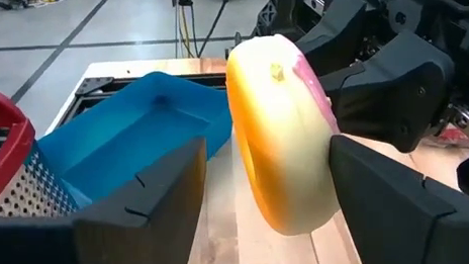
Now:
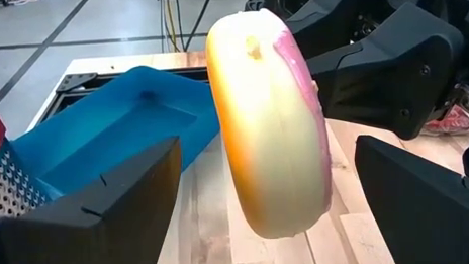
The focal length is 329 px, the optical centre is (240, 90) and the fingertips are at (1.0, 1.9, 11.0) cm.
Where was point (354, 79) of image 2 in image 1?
[356, 97]
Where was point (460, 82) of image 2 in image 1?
[453, 102]
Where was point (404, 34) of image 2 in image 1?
[402, 59]
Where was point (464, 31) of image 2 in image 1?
[455, 58]
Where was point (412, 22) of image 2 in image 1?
[409, 48]
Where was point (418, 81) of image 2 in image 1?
[415, 101]
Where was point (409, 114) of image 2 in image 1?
[407, 130]
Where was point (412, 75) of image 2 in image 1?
[410, 95]
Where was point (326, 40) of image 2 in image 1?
[333, 59]
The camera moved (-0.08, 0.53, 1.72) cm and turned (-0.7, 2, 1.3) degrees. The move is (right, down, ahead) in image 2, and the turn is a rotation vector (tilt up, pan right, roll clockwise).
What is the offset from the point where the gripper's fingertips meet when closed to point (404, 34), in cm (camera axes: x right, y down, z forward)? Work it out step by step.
Same point in image 1: (402, 59)
Lens distortion: small
Corrected for the turn = (402, 59) rotated by (0.7, -2, -1.3) degrees = (387, 52)
Parallax in y = 52 - 34 = 18 px
Pixels from centre = 52 - 90 = -38 px
Depth = (focal length * move down - pixels from centre * move ahead) / parallax = (329 * 0.53 - (-38) * 1.72) / 18 = (174.37 - (-65.36)) / 18 = 239.73 / 18 = 13.3 cm
Right of the camera = (x - centre x) * depth / focal length = (404 - 240) * 13.3 / 329 = 6.6 cm
Down from the camera = (y - centre y) * depth / focal length = (34 - 90) * 13.3 / 329 = -2.3 cm
From the fingertips = (right, down, depth) - fingertips = (6.6, -2.3, 13.3) - (1.0, 1.9, 11.0) = (5.6, -4.2, 2.3) cm
Would the fingertips close on that exact spot? no
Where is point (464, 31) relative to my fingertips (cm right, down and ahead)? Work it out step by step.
Same point in image 1: (455, 58)
Lens distortion: small
Corrected for the turn = (455, 58) rotated by (0.7, -2, -1.3) degrees = (438, 50)
Parallax in x = 438 - 464 = -26 px
Pixels from centre = 438 - 240 = 198 px
Depth = (focal length * move right - pixels from centre * move ahead) / parallax = (329 * (-0.08) - 198 * 1.72) / (-26) = (-26.32 - 340.56) / (-26) = -366.88 / (-26) = 14.1 cm
Right of the camera = (x - centre x) * depth / focal length = (464 - 240) * 14.1 / 329 = 9.6 cm
Down from the camera = (y - centre y) * depth / focal length = (31 - 90) * 14.1 / 329 = -2.5 cm
From the fingertips = (right, down, depth) - fingertips = (9.6, -2.5, 14.1) - (1.0, 1.9, 11.0) = (8.6, -4.4, 3.1) cm
Would the fingertips close on that exact spot? no
